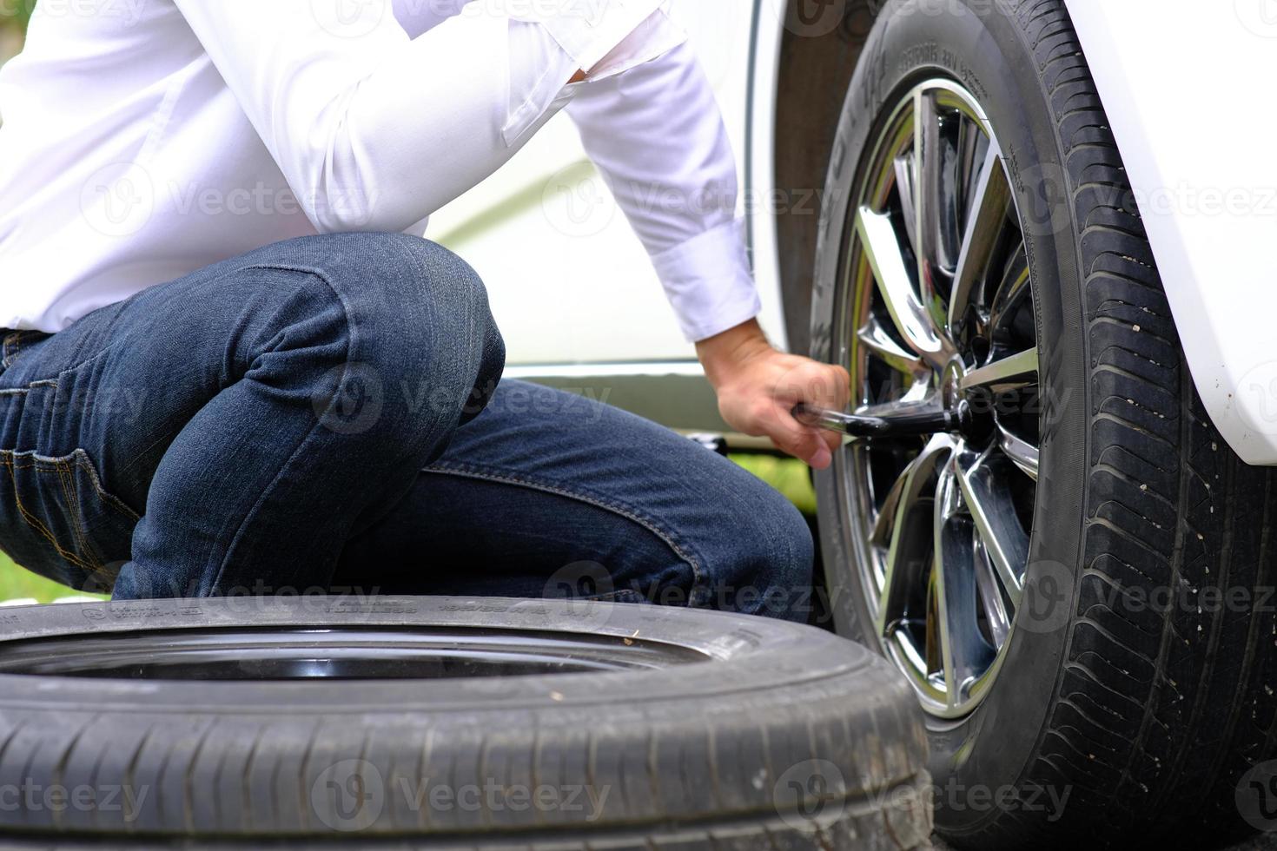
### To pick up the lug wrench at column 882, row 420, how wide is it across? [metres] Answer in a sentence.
To grasp the lug wrench at column 882, row 420, the gripper must open about 0.02 m.

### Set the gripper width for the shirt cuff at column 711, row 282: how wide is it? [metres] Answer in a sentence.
The physical width of the shirt cuff at column 711, row 282 comes out to 0.07 m.

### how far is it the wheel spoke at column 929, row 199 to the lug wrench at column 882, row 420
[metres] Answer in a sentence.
The estimated distance from the lug wrench at column 882, row 420 to the wheel spoke at column 929, row 199 is 0.16 m.

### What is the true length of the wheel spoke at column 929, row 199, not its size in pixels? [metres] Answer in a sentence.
The overall length of the wheel spoke at column 929, row 199 works out to 0.16 m.

